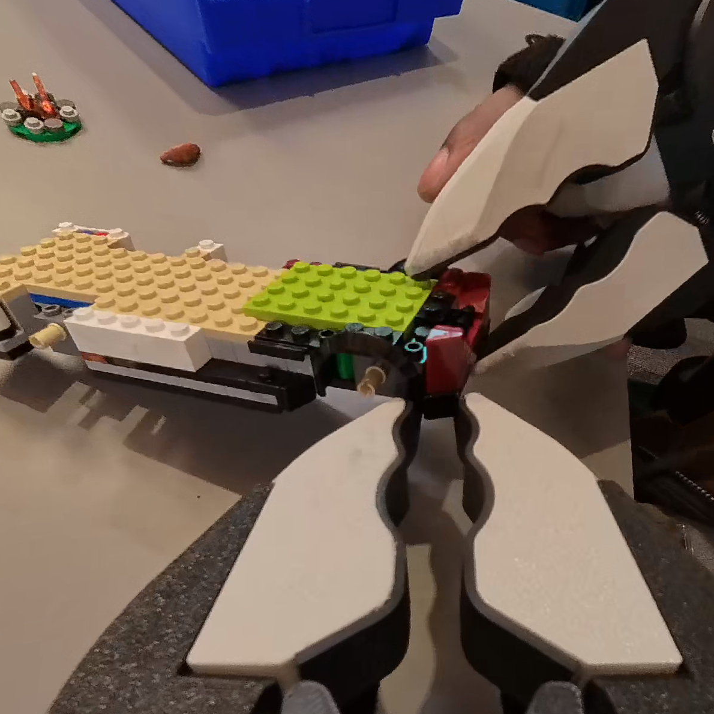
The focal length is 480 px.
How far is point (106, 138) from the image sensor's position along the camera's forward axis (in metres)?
0.300

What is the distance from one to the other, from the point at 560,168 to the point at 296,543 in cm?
12.6

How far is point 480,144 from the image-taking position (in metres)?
0.147

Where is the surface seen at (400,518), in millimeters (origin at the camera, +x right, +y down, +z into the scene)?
(10, 38, 104)

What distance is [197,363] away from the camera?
148 mm

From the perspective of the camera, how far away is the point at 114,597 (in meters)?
0.152

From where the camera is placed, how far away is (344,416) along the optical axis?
0.200 m

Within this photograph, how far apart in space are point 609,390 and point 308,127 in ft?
0.784

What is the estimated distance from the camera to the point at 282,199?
11.23 inches

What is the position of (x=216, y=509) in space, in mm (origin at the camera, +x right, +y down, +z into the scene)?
(-48, 56, 172)

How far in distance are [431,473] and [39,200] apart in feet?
0.719

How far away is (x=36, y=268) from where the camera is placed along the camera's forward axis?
0.615 feet

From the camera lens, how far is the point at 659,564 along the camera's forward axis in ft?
0.214

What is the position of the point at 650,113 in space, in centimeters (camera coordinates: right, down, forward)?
(8.9, -7.1, 14.7)

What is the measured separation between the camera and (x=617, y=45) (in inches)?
5.61
